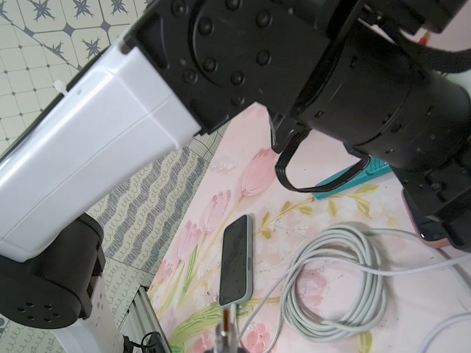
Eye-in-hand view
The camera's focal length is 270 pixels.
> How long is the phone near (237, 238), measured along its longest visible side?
Around 14.5 cm
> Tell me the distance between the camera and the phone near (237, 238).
Around 49.0 cm
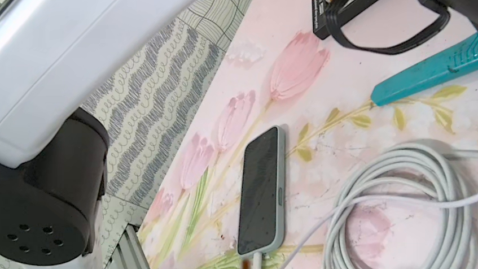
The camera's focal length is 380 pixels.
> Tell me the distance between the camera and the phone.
Around 43.0 cm
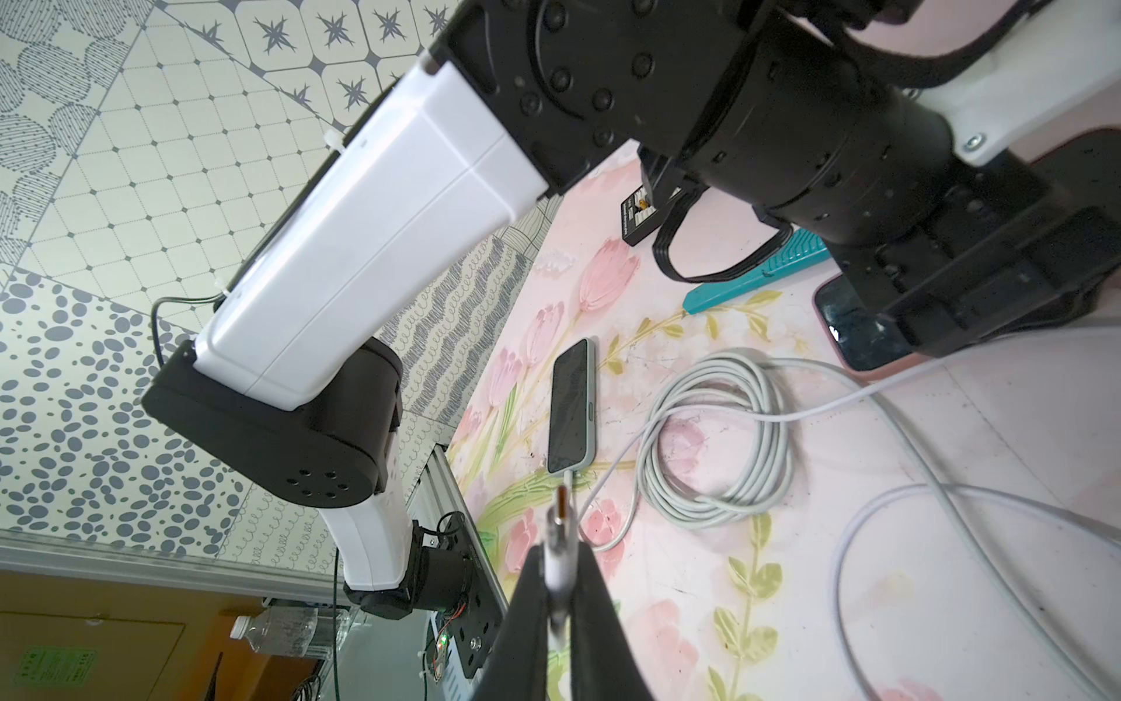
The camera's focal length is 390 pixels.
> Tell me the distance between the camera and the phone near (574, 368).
Around 48.0 cm
